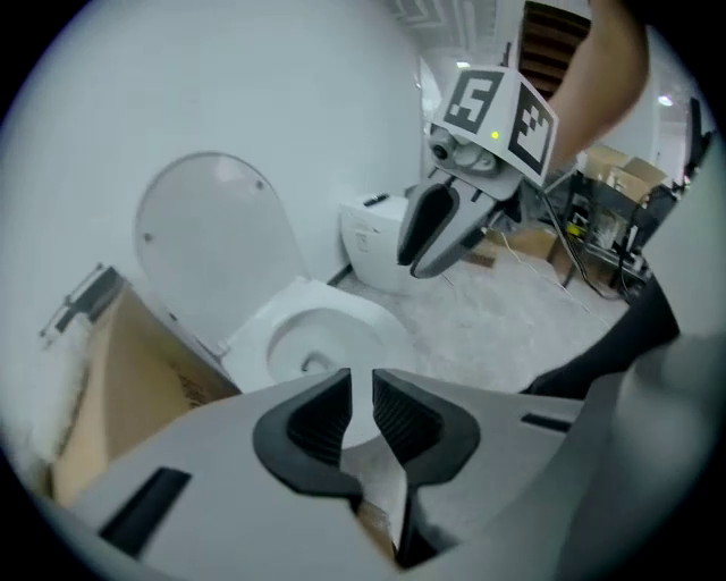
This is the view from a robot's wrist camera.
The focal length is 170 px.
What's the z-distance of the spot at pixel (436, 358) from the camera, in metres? It's about 0.712 meters away.
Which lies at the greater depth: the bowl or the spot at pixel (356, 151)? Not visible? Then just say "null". The spot at pixel (356, 151) is more distant.
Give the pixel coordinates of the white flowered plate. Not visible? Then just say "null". null
